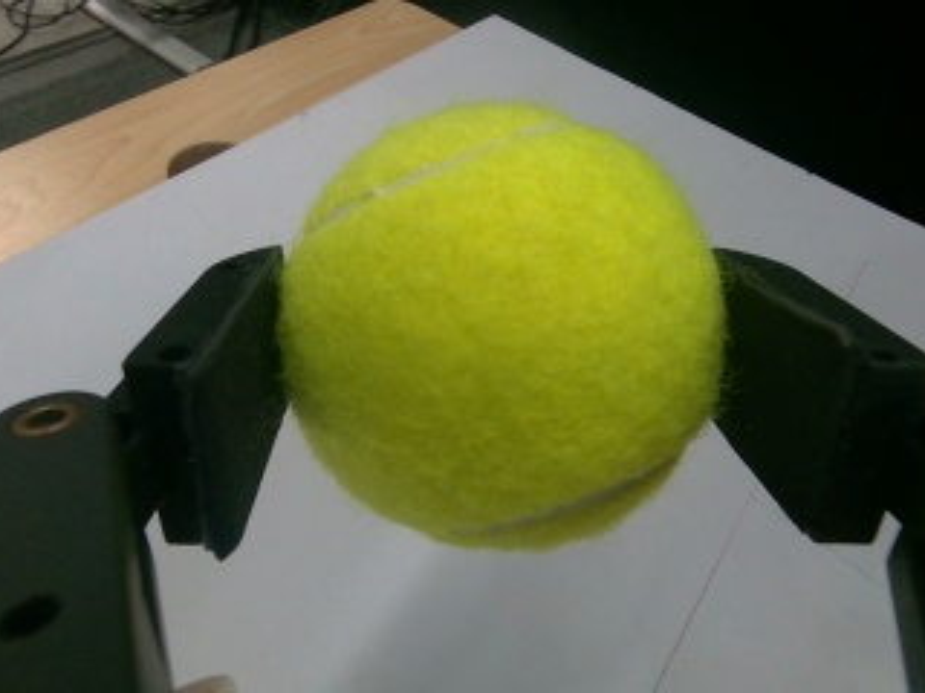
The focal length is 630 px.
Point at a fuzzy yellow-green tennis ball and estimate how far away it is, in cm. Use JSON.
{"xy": [501, 319], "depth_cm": 8.1}
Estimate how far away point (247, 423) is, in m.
0.090
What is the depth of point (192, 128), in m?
0.375
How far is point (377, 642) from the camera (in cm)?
19.5
